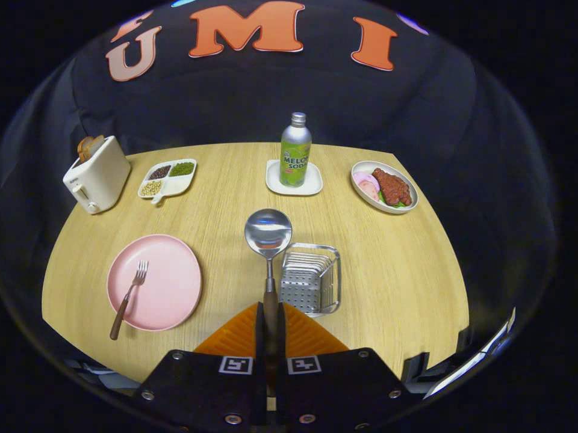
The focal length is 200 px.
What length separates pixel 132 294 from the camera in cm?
24.8

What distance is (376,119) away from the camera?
58.0 cm

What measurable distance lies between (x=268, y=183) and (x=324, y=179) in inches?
5.55

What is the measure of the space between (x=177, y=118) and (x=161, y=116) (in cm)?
8.0

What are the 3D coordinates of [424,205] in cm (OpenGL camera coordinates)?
(37.1, 3.7, -44.7)

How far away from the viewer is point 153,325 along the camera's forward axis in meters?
0.22

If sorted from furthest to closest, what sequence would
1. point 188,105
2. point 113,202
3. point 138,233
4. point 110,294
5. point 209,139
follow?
point 209,139
point 188,105
point 113,202
point 138,233
point 110,294

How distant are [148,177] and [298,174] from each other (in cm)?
42.7

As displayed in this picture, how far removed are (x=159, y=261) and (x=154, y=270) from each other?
0.02 metres

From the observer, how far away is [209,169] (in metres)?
0.50

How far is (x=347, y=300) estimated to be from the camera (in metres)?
0.29

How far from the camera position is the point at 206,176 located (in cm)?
48.2

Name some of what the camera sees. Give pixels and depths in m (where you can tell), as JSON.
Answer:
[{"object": "cream toaster", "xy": [97, 174]}, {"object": "round wooden table", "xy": [398, 270], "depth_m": 0.327}, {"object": "pink plate", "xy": [155, 283], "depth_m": 0.273}, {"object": "wire cutlery holder", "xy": [309, 279]}, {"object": "green soda bottle", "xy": [295, 150], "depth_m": 0.358}, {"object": "fork", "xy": [129, 296], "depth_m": 0.225}]

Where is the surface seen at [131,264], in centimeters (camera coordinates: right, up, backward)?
(-30.4, -10.6, -28.2)

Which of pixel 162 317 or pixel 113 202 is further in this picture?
pixel 113 202

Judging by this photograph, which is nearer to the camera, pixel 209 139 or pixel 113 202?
pixel 113 202

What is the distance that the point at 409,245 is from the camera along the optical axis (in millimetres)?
366

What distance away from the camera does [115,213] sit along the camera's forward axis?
37.4cm
